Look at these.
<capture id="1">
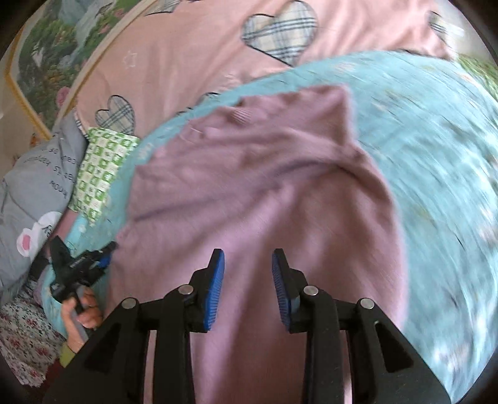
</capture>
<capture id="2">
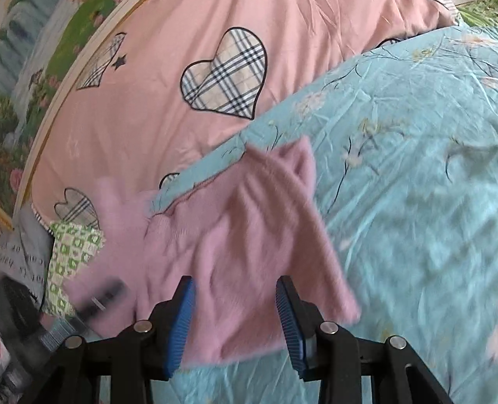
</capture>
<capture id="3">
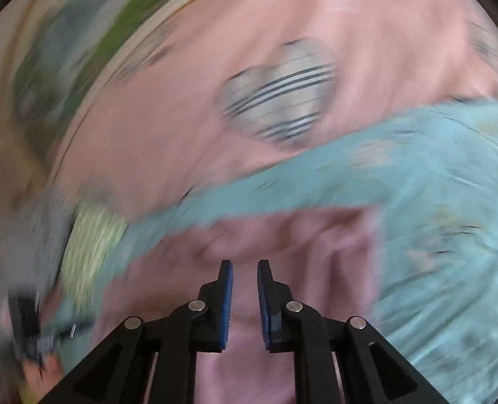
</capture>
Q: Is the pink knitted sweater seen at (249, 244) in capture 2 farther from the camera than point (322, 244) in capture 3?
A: yep
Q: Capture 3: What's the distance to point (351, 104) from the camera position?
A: 28.5 cm
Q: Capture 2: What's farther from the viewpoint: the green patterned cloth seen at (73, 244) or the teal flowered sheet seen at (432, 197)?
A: the green patterned cloth
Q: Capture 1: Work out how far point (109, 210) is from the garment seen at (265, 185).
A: 49.0 cm
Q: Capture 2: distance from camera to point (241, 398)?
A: 15.4 cm
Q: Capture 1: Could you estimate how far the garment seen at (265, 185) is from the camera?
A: 23.3 cm
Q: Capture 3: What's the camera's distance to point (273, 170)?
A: 34.9 cm
